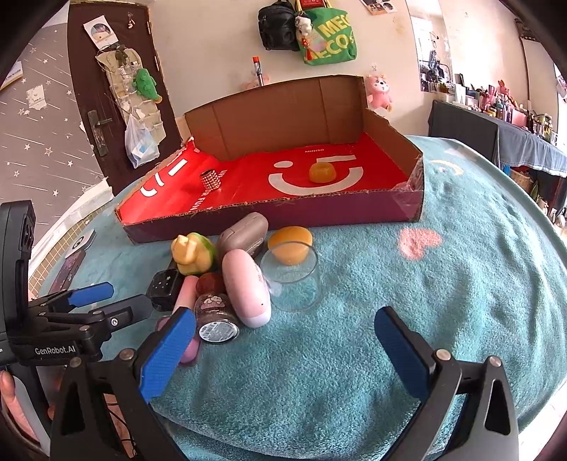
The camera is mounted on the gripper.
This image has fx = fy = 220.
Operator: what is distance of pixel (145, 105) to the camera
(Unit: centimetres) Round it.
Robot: 90 cm.
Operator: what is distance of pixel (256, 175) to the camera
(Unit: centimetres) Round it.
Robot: 33 cm.
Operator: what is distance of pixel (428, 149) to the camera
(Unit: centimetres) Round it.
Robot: 33 cm.
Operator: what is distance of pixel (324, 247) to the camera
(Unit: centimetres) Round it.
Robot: 19 cm.
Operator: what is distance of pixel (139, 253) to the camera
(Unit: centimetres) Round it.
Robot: 24 cm.
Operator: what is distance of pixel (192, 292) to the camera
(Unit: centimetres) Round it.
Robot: 16 cm.
